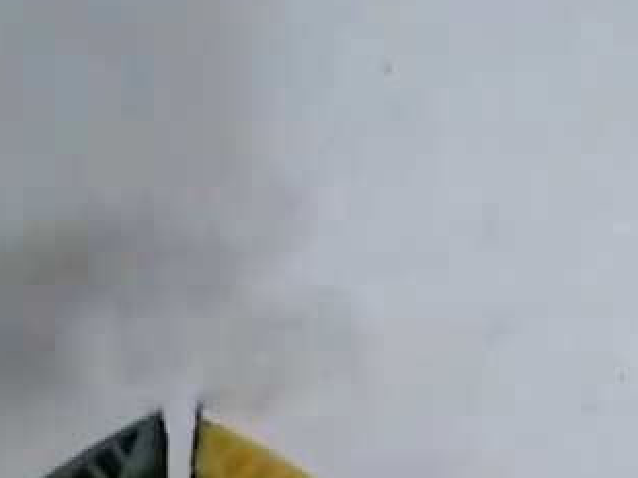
straight-line distance the surface at (554,226) to the surface at (265,405) - 5 cm.
depth of the surface at (269,421) - 14 cm.
sensor-to-surface at (54,167) distance - 13 cm.
